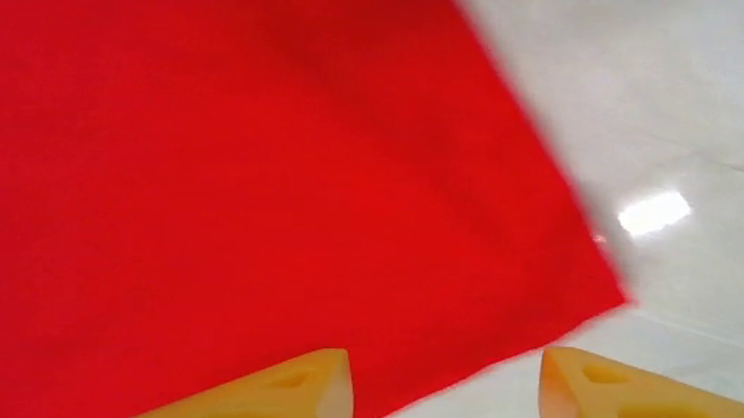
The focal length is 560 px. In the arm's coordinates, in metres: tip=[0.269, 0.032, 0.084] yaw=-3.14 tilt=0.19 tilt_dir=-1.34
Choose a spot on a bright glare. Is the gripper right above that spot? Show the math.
Bright glare: at (647, 215)
Going straight down, the gripper lands at: (452, 217)
Error right in the picture ≈ 0.057 m
Error up in the picture ≈ 0.001 m
Picture right, in the arm's axes = (cos(yaw), sin(yaw)) = (cos(-3.14), sin(-3.14)) = (-1.000, -0.002)
Picture up, in the arm's axes = (-sin(yaw), cos(yaw)) = (0.002, -1.000)
Move = error right * picture right + error up * picture up = 0.057 * (-1.000, -0.002) + 0.001 * (0.002, -1.000) = (-0.057, -0.001) m
Goal = tip + move = (0.269, 0.032) + (-0.057, -0.001) = (0.212, 0.031) m
Length of the move = sqrt((-0.057)^2 + (-0.001)^2) = 0.057 m
Lined up (within 0.02 m)? 0.057 >= 0.02, so no
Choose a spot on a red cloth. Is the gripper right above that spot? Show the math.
Red cloth: at (265, 157)
Going straight down, the gripper lands at: (452, 217)
Error right in the picture ≈ -0.054 m
Error up in the picture ≈ 0.019 m
Picture right, in the arm's axes = (cos(yaw), sin(yaw)) = (cos(-3.14), sin(-3.14)) = (-1.000, -0.002)
Picture up, in the arm's axes = (-sin(yaw), cos(yaw)) = (0.002, -1.000)
Move = error right * picture right + error up * picture up = -0.054 * (-1.000, -0.002) + 0.019 * (0.002, -1.000) = (0.054, -0.019) m
Goal = tip + move = (0.269, 0.032) + (0.054, -0.019) = (0.323, 0.013) m
Length of the move = sqrt(0.054^2 + (-0.019)^2) = 0.057 m
Lined up (within 0.02 m)? 0.057 >= 0.02, so no
